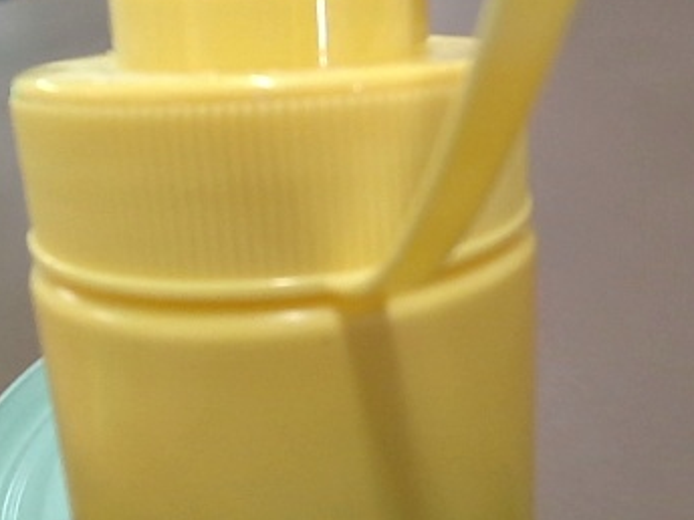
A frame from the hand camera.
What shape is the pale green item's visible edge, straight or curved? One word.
Curved
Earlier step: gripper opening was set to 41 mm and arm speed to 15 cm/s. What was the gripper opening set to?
41 mm
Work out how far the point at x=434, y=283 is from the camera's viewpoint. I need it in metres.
0.078
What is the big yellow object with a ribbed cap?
a squeeze bottle
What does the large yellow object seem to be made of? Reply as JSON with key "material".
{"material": "plastic"}
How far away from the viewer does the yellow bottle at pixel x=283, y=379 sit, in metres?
0.077
